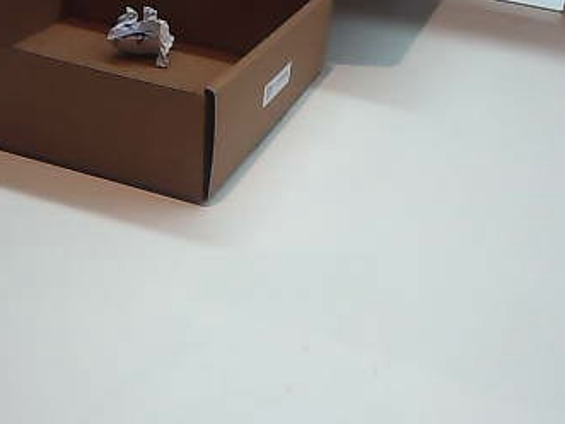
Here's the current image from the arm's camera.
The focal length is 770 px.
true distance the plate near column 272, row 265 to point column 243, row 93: plate not found
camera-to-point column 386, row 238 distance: 37.9 centimetres
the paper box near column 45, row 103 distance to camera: 38.9 centimetres
